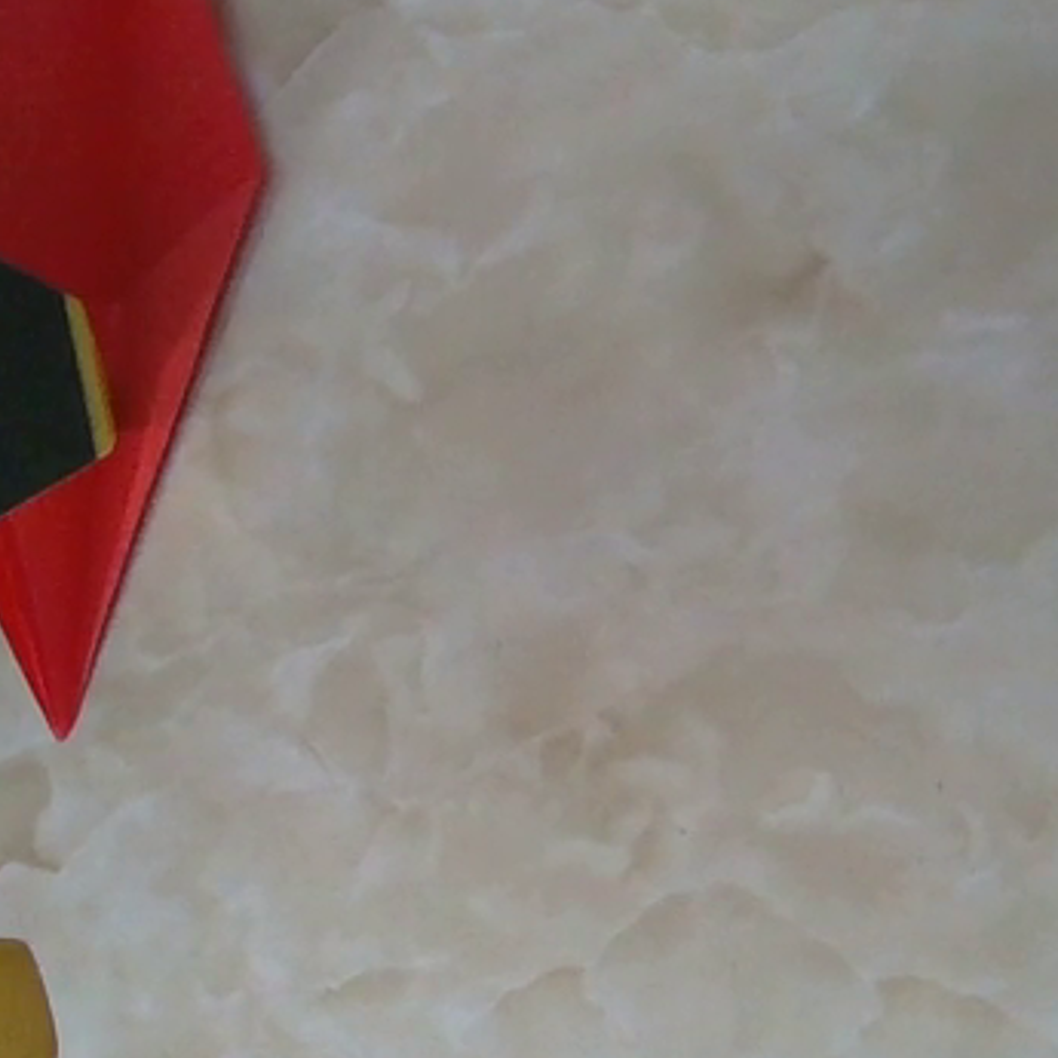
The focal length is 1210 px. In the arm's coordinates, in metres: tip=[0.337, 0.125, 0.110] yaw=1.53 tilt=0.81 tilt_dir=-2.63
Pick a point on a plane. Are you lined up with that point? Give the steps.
Plane: pixel (53, 75)
Spot straight below the gripper: (959, 907)
Offset right in the image: about -0.197 m
Offset up in the image: about 0.186 m
Image right, in the arm's axes = (cos(yaw), sin(yaw)) = (cos(1.53), sin(1.53)) = (0.041, 0.999)
Image up, in the arm's axes = (-sin(yaw), cos(yaw)) = (-0.999, 0.041)
Move = offset right * image right + offset up * image up = -0.197 * (0.041, 0.999) + 0.186 * (-0.999, 0.041) = (-0.194, -0.189) m
New position = tip + move = (0.337, 0.125) + (-0.194, -0.189) = (0.143, -0.064) m
Distance to move = sqrt((-0.194)^2 + (-0.189)^2) = 0.271 m
Lined up (within 0.02 m)? 0.271 >= 0.02, so no
